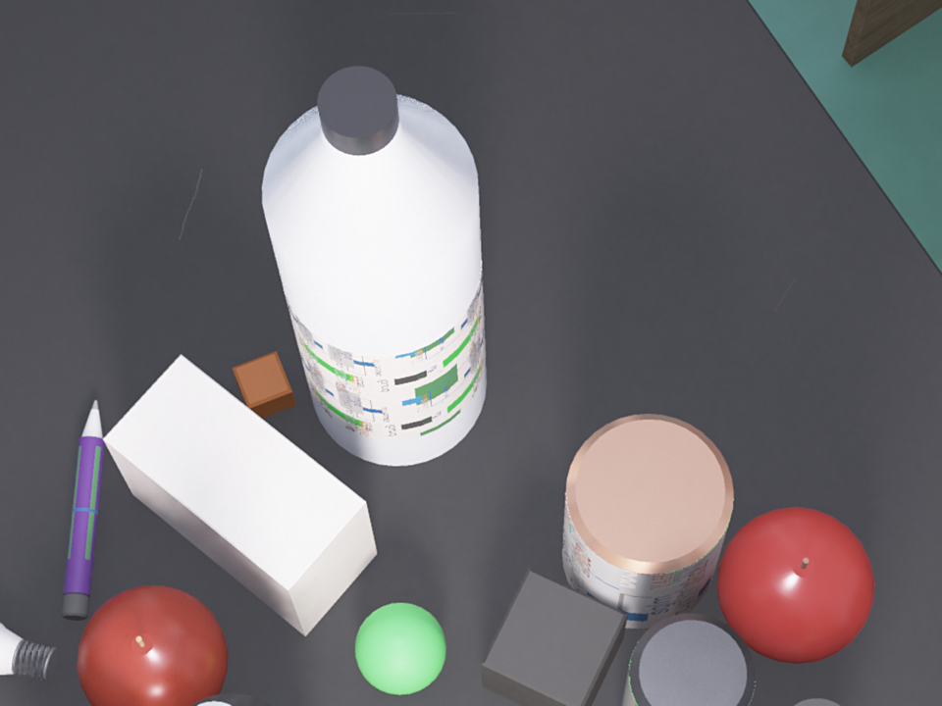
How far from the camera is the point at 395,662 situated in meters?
1.070

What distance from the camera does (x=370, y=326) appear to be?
38.03 inches

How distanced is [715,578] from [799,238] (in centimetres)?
18.5

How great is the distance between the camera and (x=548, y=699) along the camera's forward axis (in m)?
1.060

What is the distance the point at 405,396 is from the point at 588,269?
6.62 inches

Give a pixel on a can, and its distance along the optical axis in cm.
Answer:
(646, 517), 101.9 cm

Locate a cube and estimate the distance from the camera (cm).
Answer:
[552, 645], 106.1 cm

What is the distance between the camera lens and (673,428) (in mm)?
1033

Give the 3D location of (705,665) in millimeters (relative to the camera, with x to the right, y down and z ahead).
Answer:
(98, 131, 971)

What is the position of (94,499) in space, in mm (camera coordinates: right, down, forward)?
(-183, 72, 1132)

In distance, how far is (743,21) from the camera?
1228 millimetres

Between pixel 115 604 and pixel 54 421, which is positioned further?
pixel 54 421

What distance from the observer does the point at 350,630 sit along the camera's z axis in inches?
43.97

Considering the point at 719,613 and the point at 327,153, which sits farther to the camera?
the point at 719,613

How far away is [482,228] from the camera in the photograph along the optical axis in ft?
3.901

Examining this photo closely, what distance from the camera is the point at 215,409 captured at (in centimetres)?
106.3

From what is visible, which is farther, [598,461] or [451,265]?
[598,461]

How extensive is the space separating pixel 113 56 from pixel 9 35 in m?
0.058

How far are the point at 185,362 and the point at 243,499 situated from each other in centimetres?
7.2
